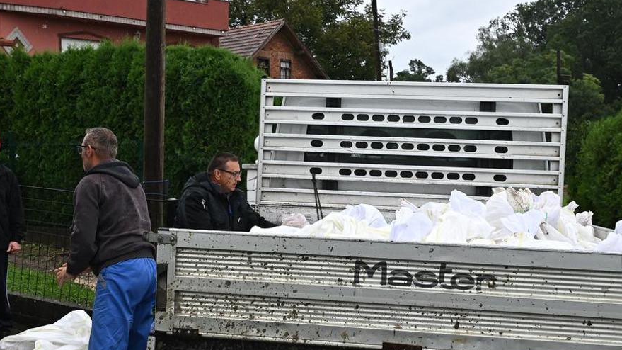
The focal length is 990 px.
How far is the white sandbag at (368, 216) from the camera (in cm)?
555.5
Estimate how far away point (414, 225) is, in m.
4.840
